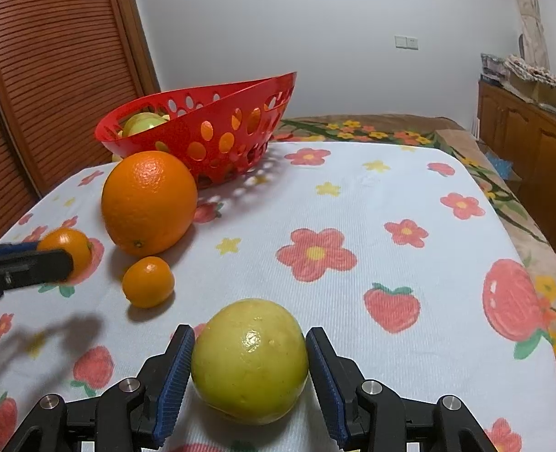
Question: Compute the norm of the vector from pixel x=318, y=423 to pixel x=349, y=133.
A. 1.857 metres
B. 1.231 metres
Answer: B. 1.231 metres

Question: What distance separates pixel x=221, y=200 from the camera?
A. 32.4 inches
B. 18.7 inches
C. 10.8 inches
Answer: C. 10.8 inches

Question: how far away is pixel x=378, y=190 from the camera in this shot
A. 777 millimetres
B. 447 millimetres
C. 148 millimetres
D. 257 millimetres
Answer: D. 257 millimetres

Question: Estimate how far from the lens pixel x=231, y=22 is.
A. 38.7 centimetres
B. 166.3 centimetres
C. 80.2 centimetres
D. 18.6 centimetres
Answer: B. 166.3 centimetres

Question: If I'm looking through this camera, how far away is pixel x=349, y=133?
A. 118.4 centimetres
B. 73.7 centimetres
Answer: A. 118.4 centimetres

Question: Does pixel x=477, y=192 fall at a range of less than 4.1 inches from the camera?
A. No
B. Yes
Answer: A. No

